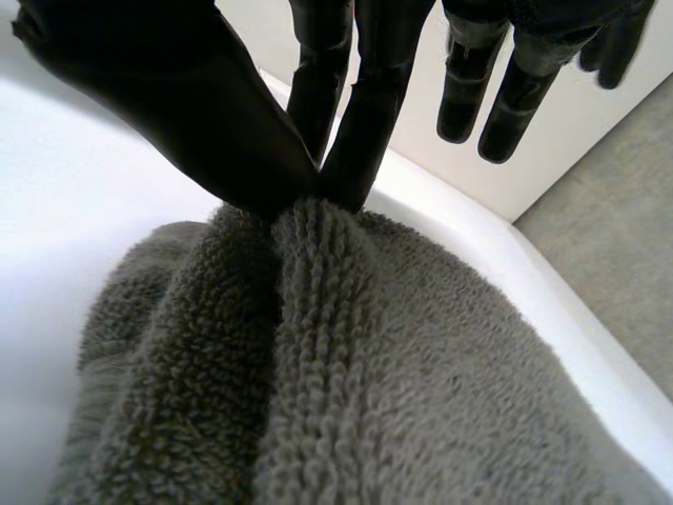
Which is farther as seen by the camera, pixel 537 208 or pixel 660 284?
pixel 537 208

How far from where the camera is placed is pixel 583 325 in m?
0.557

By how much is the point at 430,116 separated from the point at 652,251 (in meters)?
0.396

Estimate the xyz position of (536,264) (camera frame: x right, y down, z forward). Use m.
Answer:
(0.337, 0.026, 0.681)

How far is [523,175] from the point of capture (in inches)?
29.77

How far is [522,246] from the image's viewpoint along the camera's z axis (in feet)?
2.324

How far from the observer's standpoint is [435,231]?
46.3 cm

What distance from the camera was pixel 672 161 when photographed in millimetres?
646

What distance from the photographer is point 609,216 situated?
2.282ft

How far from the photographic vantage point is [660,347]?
576 mm

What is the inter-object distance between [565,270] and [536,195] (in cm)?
16.0

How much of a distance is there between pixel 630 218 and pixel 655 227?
4.1 cm

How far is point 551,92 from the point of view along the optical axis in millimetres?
654

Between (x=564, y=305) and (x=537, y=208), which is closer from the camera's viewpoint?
(x=564, y=305)

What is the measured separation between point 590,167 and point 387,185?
488 millimetres

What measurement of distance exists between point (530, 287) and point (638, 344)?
21.7 cm

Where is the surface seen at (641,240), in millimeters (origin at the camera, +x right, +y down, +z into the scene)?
(484, -14, 642)

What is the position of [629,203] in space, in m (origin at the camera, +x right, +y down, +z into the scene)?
(0.488, -0.075, 0.675)

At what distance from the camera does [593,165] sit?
0.748 meters

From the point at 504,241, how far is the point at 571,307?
0.448ft
